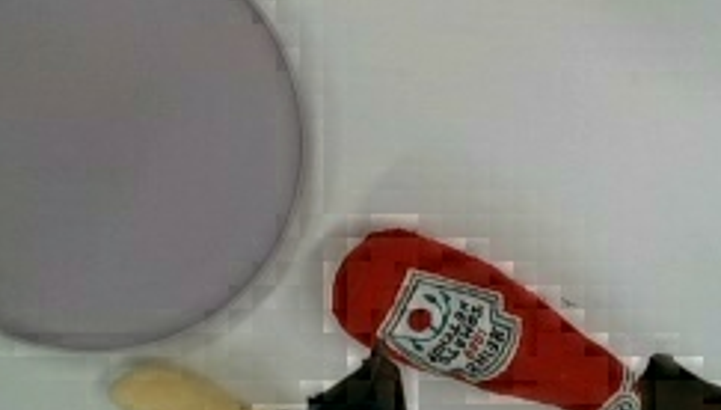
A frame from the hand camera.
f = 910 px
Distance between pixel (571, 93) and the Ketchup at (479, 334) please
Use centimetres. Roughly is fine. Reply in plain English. From pixel (571, 93) to the Ketchup at (479, 334) it is 16 cm.
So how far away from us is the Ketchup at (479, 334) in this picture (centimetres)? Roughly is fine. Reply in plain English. The z-distance from the camera to the Ketchup at (479, 334) is 50 cm.
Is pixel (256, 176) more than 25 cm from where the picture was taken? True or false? true
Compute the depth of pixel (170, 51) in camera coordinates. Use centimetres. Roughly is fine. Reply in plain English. From where the picture was taken, pixel (170, 51) is about 52 cm away.
